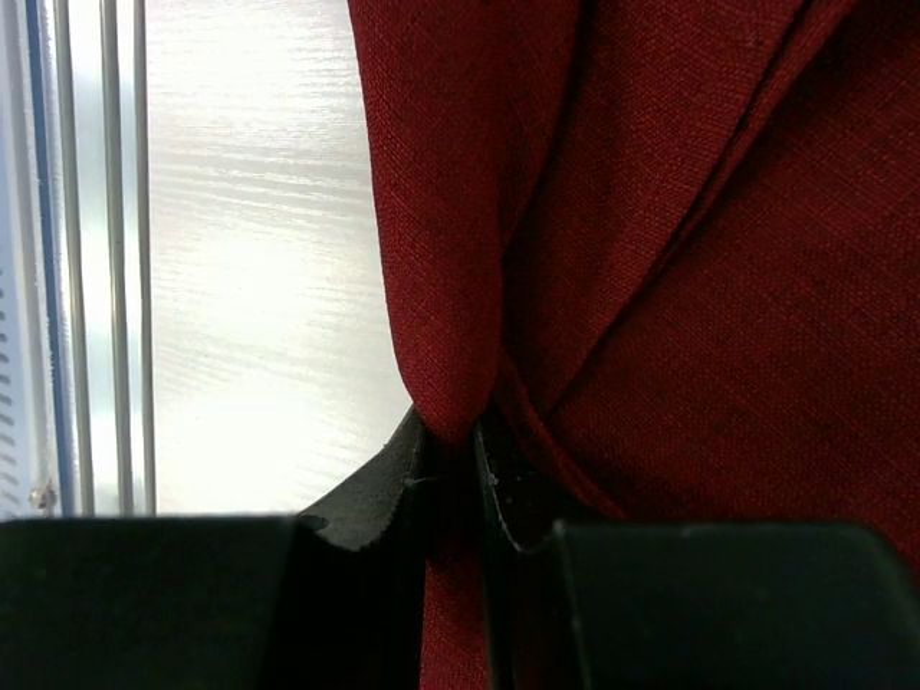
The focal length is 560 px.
The gripper needs to line up with the cloth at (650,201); what side-to-side move does that take?
A: 4.3 centimeters right B: 4.3 centimeters left
A
How far is the cloth beyond where the jaws currently end, along the gripper axis? Use centimetres.
2.0 centimeters.
